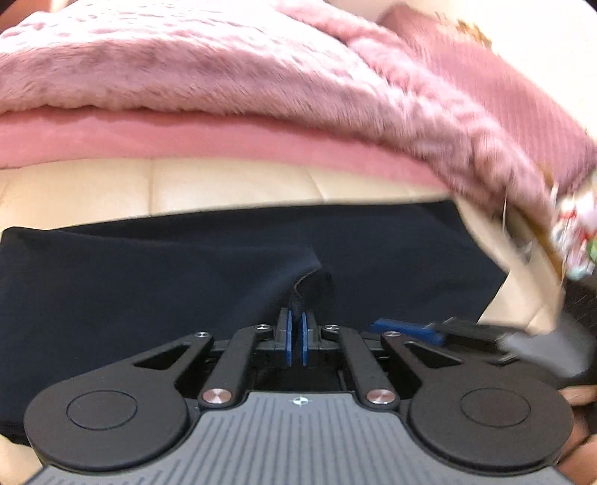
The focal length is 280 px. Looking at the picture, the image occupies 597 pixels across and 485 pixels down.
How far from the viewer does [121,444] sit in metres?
0.037

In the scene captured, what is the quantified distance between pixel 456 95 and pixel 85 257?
859mm

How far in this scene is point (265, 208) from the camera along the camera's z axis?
287 mm

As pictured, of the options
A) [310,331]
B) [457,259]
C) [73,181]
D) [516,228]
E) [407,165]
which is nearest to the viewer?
[310,331]

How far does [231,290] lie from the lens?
0.720 ft

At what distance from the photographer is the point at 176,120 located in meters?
0.316

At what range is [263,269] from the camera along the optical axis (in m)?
0.240

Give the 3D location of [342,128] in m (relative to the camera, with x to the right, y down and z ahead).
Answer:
(0.076, -0.208, 0.444)

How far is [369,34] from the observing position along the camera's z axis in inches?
38.45

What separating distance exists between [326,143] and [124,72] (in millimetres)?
327

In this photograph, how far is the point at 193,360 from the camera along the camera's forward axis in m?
0.076

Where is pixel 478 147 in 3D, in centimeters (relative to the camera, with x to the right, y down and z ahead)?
(41.8, -23.7, 51.7)

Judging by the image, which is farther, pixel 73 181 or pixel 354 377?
pixel 73 181

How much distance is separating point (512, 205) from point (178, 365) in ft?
2.909

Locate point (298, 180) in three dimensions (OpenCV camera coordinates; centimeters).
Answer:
(0.1, -9.1, 35.7)

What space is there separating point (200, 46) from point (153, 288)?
317mm

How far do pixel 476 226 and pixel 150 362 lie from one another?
2.052ft

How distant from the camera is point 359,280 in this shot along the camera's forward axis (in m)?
0.279

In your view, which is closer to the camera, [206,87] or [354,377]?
[354,377]

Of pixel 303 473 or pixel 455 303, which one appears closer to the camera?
pixel 303 473

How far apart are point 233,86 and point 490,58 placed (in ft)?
5.707

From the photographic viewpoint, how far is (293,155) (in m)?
0.384

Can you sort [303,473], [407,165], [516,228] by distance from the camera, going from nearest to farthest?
[303,473] < [407,165] < [516,228]
